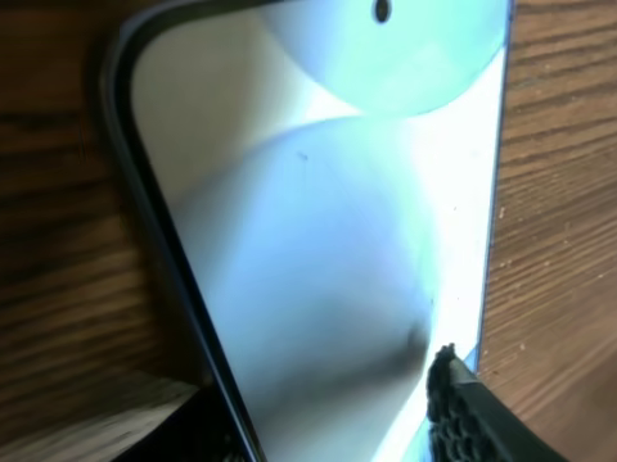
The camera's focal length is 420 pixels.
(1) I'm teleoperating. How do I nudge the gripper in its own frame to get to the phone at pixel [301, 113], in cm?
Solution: Left 0.3 centimeters, then up 5.9 centimeters, then back 0.1 centimeters.
